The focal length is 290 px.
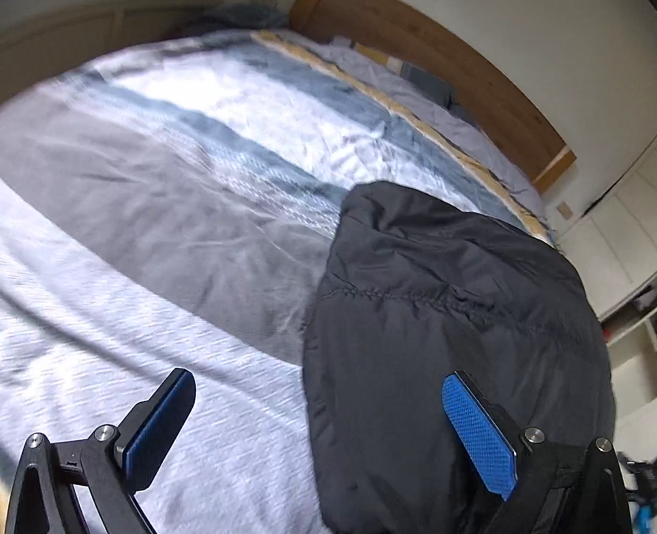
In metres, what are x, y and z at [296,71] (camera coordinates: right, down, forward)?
(-0.087, -0.577, 0.711)

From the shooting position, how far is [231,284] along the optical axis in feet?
0.750

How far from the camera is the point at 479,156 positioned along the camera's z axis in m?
1.162

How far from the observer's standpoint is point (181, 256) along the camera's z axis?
0.715 feet

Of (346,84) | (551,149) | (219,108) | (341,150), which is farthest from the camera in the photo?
(551,149)

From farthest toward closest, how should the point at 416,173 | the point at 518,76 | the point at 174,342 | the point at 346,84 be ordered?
the point at 518,76
the point at 346,84
the point at 416,173
the point at 174,342

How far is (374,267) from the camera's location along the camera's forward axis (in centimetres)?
20.0

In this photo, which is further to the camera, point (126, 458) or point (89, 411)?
point (89, 411)

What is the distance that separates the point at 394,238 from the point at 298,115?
1.309 ft

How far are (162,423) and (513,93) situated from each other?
189.6 centimetres

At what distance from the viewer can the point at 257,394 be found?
0.614ft

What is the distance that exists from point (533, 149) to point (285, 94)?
162.7cm

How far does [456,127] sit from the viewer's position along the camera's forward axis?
1.155 metres

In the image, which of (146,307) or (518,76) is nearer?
(146,307)

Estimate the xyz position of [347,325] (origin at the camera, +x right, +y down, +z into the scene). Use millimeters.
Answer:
(12, 36, 176)

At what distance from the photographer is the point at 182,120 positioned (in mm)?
326

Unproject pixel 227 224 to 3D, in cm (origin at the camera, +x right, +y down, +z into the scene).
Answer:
(-9.5, -4.1, 26.1)

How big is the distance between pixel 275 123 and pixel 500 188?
111.9cm

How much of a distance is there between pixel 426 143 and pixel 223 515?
0.983 meters

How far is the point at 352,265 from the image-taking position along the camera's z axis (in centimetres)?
20.6

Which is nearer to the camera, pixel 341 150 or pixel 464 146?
pixel 341 150

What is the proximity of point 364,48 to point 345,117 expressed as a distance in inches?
37.96

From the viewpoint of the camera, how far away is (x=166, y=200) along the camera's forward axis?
0.241 m
